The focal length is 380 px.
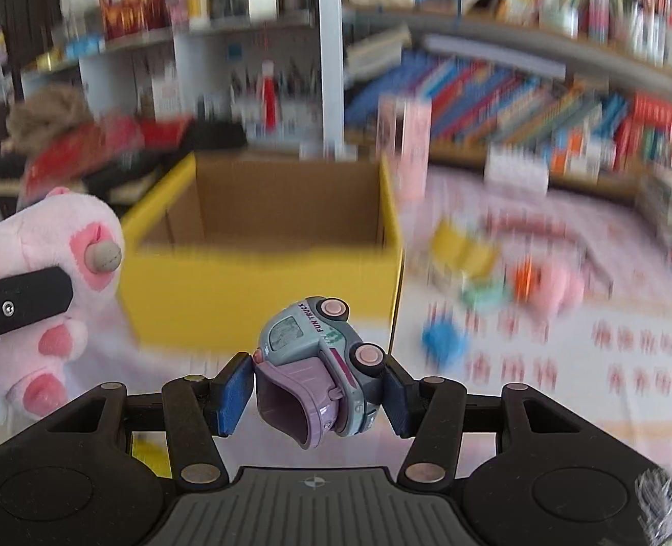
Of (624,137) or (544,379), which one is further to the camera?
(624,137)

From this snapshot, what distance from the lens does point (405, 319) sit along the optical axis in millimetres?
372

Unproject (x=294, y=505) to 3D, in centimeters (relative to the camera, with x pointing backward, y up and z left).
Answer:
(-4.9, -3.5, 0.6)

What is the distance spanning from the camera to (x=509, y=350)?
334 mm

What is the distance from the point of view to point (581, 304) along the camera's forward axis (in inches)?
15.28

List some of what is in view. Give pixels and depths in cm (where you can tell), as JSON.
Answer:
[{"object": "pink carton", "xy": [405, 152], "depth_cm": 52.6}, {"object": "table", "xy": [606, 377], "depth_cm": 29.7}, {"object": "plush pig", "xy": [32, 237]}, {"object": "yellow box", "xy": [265, 280], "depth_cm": 26.9}, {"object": "yellow tape roll", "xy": [461, 247], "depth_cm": 38.2}]

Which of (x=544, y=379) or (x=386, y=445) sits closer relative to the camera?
(x=386, y=445)

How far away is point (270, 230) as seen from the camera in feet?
1.57

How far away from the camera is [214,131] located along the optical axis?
2.460 ft

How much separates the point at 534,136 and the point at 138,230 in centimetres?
74.7

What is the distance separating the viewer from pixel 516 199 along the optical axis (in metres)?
0.62

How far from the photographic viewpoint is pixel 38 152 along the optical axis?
76.8 centimetres

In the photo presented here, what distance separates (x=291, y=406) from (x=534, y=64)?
78.7cm

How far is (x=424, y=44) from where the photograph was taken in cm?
66.1

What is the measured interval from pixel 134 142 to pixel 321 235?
52.7 centimetres

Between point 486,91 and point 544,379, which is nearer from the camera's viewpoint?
point 544,379

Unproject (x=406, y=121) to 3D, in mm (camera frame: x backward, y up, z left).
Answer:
(-498, 210, -101)

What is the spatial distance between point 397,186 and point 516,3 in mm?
479
